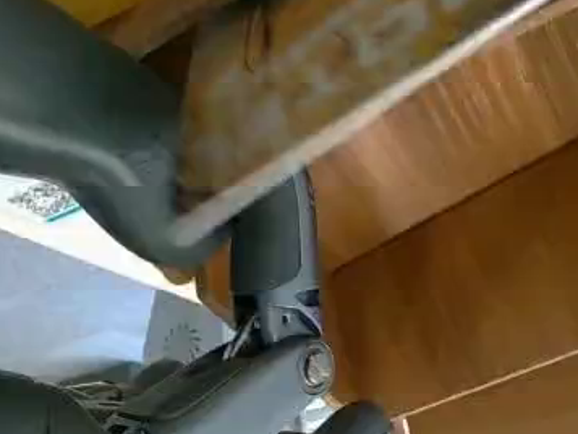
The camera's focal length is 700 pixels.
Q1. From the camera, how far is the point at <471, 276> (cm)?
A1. Maybe 19.1 cm.

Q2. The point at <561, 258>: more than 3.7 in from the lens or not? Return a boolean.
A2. True

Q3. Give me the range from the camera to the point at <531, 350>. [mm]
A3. 176 mm or so.

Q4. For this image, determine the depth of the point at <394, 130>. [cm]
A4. Close to 18.3 cm.

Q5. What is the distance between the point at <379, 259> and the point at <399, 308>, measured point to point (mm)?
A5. About 17 mm apart.

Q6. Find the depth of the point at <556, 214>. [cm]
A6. I'd estimate 18.2 cm.

